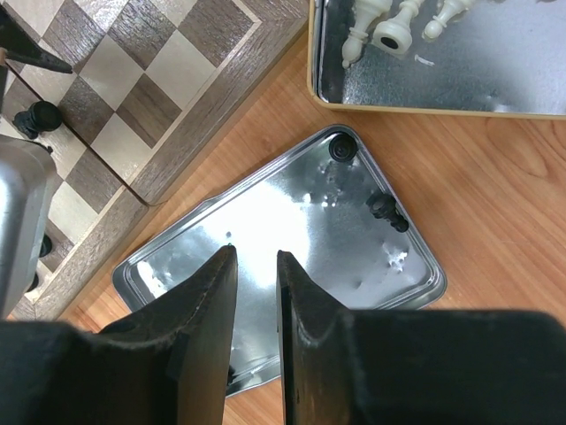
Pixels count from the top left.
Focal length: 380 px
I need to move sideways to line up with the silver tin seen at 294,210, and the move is 0.020 meters to the right.
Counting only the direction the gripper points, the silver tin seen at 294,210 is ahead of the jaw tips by 0.069 meters.
